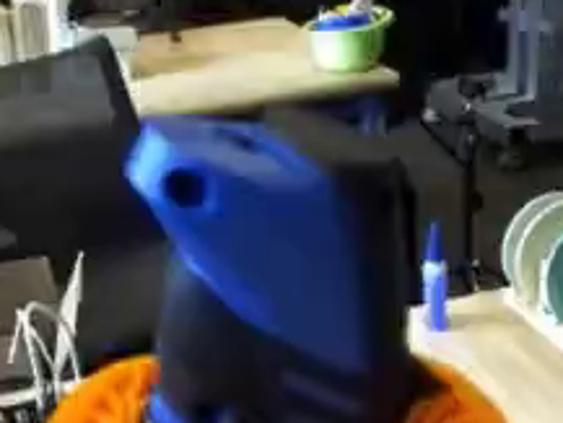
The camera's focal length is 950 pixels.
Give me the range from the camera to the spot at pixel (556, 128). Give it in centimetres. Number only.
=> 385.7
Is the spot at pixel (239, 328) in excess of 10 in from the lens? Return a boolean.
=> false
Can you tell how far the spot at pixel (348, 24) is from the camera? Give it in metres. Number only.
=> 2.294
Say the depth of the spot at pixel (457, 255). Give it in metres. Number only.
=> 3.011
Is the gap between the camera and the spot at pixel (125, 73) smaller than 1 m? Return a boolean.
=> false
